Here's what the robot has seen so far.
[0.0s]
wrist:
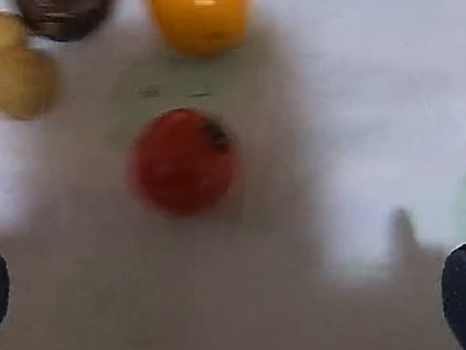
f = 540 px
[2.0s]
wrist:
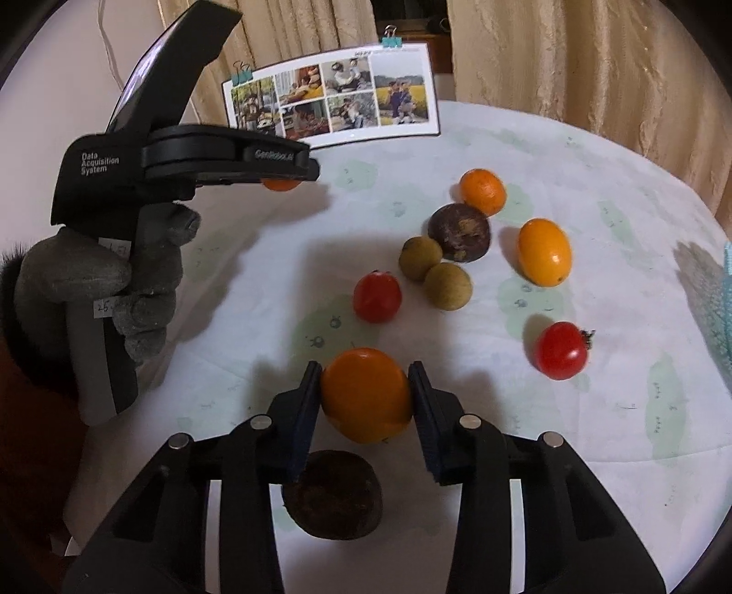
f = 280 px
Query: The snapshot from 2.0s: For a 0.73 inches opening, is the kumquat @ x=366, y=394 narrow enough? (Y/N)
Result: N.
